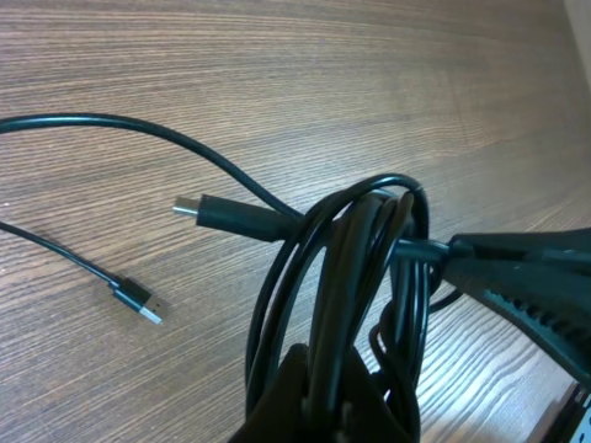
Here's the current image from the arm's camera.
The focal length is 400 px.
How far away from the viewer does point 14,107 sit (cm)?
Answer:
21.9
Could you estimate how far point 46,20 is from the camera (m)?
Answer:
0.234
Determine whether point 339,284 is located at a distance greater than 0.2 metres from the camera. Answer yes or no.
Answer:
no
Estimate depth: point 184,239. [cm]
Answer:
25.5
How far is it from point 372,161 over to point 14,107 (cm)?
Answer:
25.7
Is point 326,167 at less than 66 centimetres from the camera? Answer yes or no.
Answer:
yes
